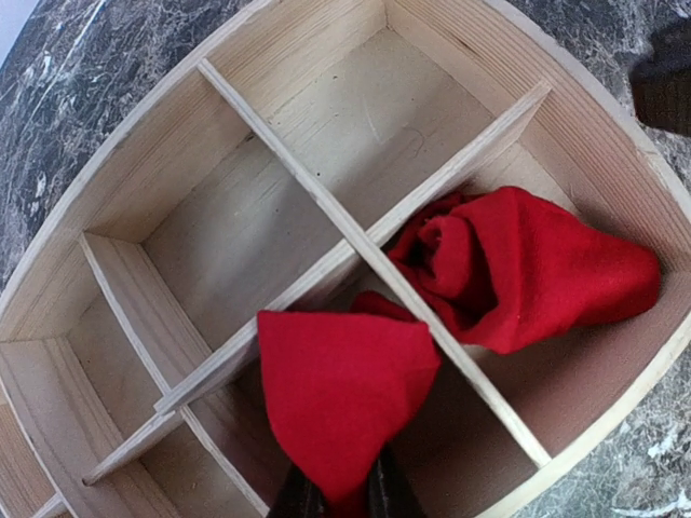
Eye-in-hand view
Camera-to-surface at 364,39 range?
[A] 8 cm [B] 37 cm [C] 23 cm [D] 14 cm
D
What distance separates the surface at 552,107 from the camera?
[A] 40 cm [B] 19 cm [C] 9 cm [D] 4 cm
C
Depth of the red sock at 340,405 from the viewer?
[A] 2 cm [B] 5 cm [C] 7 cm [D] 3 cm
C
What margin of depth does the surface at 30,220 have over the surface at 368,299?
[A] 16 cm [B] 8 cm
B
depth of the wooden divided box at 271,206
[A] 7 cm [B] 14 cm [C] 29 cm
B
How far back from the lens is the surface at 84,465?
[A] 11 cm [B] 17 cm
A
